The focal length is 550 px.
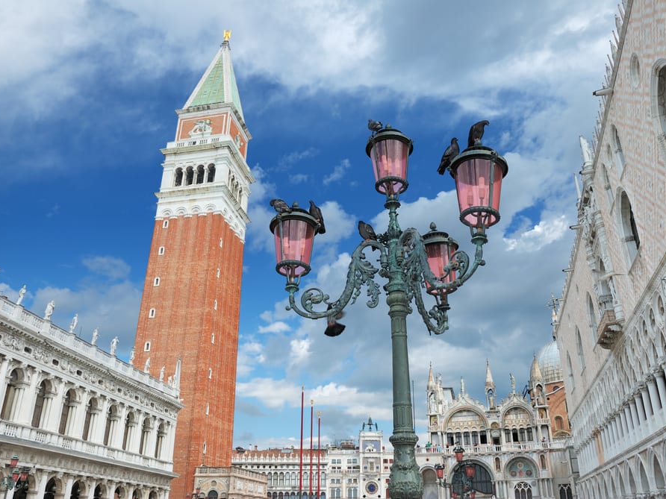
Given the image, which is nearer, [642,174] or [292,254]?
[292,254]

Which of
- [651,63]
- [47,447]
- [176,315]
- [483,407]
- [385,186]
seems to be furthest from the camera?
[483,407]

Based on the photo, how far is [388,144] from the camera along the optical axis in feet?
25.4

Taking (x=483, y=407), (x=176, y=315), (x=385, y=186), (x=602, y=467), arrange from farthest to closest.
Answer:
(x=483, y=407) → (x=176, y=315) → (x=602, y=467) → (x=385, y=186)

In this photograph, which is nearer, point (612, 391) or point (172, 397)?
point (612, 391)

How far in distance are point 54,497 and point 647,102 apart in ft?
91.8

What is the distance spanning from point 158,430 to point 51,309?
45.6 feet

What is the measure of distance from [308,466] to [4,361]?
60059 mm

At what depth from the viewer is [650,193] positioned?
52.7ft

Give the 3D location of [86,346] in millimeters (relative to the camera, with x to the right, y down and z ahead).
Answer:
(-12500, 4916, 28338)

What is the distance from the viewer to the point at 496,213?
22.8ft

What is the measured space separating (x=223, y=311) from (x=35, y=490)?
85.7 feet

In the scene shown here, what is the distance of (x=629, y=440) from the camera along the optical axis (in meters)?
22.0

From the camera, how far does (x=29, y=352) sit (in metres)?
24.0

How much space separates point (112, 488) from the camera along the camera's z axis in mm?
29415

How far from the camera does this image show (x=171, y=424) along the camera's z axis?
37.5 m

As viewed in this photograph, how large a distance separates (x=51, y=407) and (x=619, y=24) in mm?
27130

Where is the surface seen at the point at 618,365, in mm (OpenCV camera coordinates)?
(11748, 4790, 22564)

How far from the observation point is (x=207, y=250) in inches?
1886

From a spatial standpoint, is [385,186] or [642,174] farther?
[642,174]

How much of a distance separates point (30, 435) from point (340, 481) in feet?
144

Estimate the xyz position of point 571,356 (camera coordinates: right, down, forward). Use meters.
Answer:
(16.26, 7.28, 37.46)

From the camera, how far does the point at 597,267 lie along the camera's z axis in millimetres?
24732
